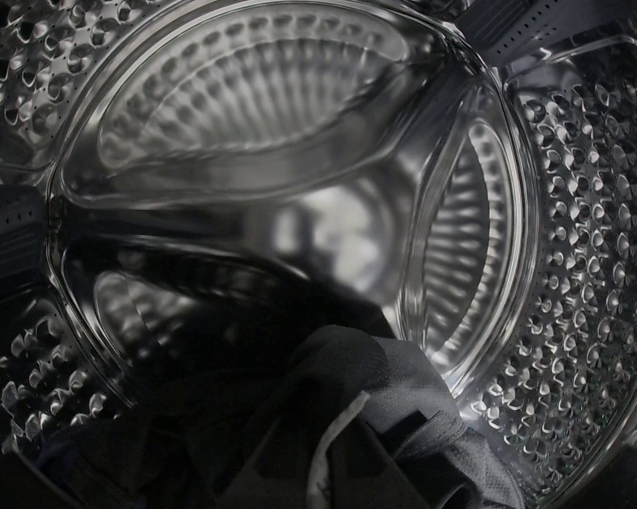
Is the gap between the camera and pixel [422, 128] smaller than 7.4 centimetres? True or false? False.
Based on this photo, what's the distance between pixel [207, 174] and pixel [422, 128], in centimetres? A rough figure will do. 16 centimetres.
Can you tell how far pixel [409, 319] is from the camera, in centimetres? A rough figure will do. 17 centimetres.
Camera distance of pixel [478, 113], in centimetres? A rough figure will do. 18 centimetres.
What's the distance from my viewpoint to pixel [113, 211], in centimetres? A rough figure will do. 13 centimetres.
